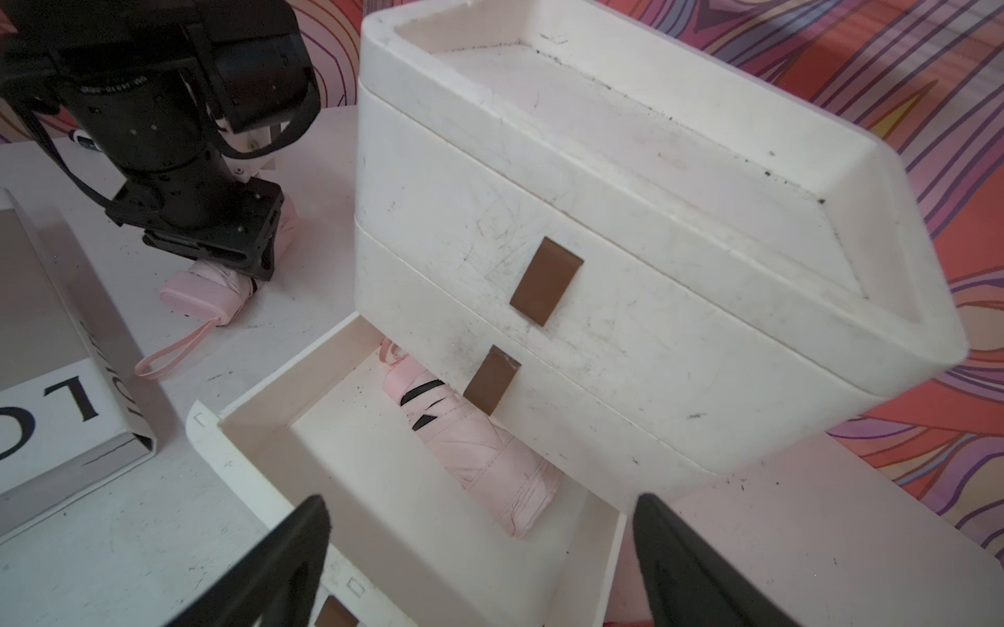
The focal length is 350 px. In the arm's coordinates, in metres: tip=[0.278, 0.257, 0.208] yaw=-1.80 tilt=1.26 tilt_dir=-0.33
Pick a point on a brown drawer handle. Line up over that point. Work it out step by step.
Brown drawer handle: at (552, 268)
Spot straight below the gripper: (394, 613)
Offset right in the picture ~ 0.026 m
Offset up in the picture ~ 0.094 m
Picture right, in the arm's axes = (cos(yaw), sin(yaw)) = (cos(-1.80), sin(-1.80)) = (-0.227, -0.974)
Picture up, in the arm's axes = (-sin(yaw), cos(yaw)) = (0.974, -0.227)
Move = offset right * picture right + offset up * picture up = 0.026 * (-0.227, -0.974) + 0.094 * (0.974, -0.227) = (0.086, -0.047) m
Goal = tip + move = (0.278, 0.257) + (0.086, -0.047) = (0.364, 0.210) m
Distance to move = sqrt(0.086**2 + (-0.047)**2) = 0.098 m
Lined up before moving (within 0.02 m)? 0.098 >= 0.02, so no
